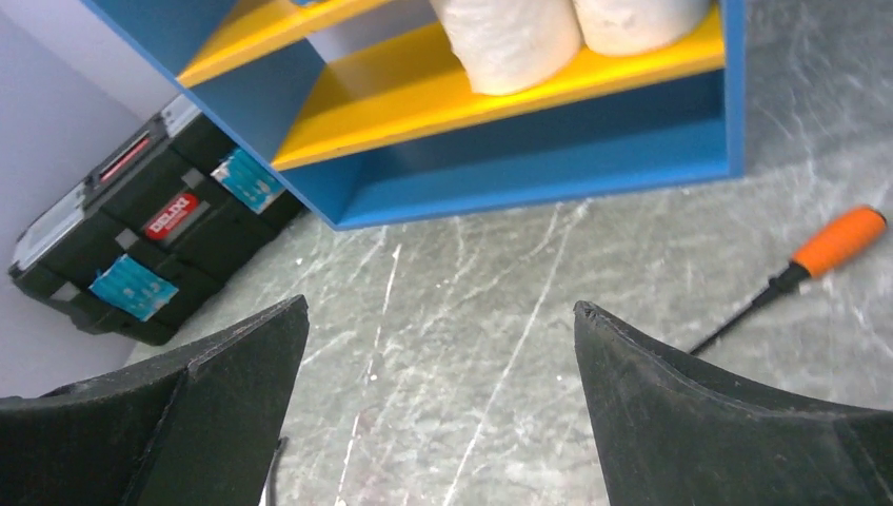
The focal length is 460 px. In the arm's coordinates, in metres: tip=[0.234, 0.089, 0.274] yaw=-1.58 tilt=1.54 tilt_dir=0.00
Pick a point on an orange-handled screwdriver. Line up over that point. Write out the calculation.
Orange-handled screwdriver: pixel (854, 231)
Spot straight below the gripper: (619, 475)
Gap right in the picture ≈ 0.206 m
Gap up in the picture ≈ 0.139 m
Picture right, in the arm's axes = (cos(yaw), sin(yaw)) = (cos(-1.58), sin(-1.58)) = (-0.009, -1.000)
Picture up, in the arm's axes = (-sin(yaw), cos(yaw)) = (1.000, -0.009)
Move = gap right × picture right + gap up × picture up = 0.206 × (-0.009, -1.000) + 0.139 × (1.000, -0.009) = (0.137, -0.207) m
New position = tip + move = (0.234, 0.089) + (0.137, -0.207) = (0.371, -0.118) m
Distance to move = √(0.137² + (-0.207)²) = 0.248 m
Lined up to begin with (within 0.02 m)? 0.248 ≥ 0.02, so no
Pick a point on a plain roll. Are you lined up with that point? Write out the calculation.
Plain roll: pixel (516, 41)
Spot straight below the gripper: (619, 475)
Gap right in the picture ≈ 0.021 m (measured parallel to the ground, though from here the point appears left of the landing spot)
Gap up in the picture ≈ 0.285 m
Picture right, in the arm's axes = (cos(yaw), sin(yaw)) = (cos(-1.58), sin(-1.58)) = (-0.009, -1.000)
Picture up, in the arm's axes = (-sin(yaw), cos(yaw)) = (1.000, -0.009)
Move = gap right × picture right + gap up × picture up = 0.021 × (-0.009, -1.000) + 0.285 × (1.000, -0.009) = (0.285, -0.024) m
New position = tip + move = (0.234, 0.089) + (0.285, -0.024) = (0.519, 0.065) m
Distance to move = √(0.285² + (-0.024)²) = 0.286 m
Lined up (within 0.02 m)? 0.286 ≥ 0.02, so no
